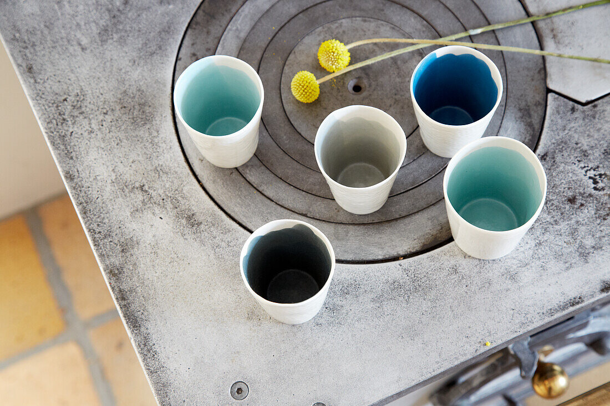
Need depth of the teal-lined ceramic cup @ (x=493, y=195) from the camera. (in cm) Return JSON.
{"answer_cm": 66.4}
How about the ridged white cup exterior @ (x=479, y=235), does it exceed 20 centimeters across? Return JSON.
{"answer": false}
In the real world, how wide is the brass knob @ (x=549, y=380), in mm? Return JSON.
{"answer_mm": 32}
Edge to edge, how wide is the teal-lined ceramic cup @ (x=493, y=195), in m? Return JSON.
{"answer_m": 0.081}
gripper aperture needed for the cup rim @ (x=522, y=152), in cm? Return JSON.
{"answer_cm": 7.9}
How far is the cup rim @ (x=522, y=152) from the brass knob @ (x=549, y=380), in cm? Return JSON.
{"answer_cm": 22.9}
